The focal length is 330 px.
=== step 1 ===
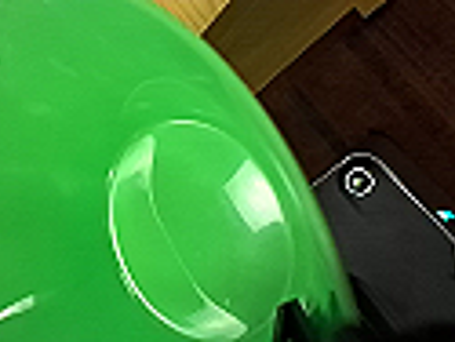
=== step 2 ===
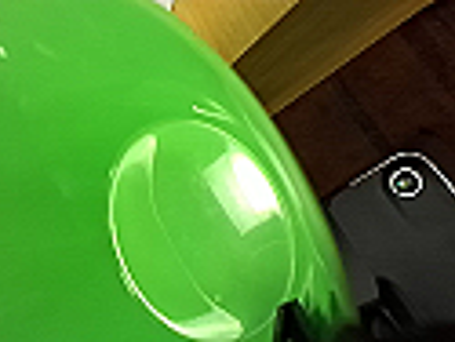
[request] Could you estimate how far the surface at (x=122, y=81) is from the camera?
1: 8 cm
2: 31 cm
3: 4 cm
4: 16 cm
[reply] 4: 16 cm
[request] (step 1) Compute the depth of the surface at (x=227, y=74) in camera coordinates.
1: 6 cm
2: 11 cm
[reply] 2: 11 cm
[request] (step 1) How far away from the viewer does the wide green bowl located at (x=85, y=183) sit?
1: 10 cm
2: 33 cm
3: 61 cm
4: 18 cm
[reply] 4: 18 cm
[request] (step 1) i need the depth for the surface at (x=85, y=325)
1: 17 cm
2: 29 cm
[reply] 1: 17 cm
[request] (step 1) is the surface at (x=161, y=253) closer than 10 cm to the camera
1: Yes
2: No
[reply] 2: No
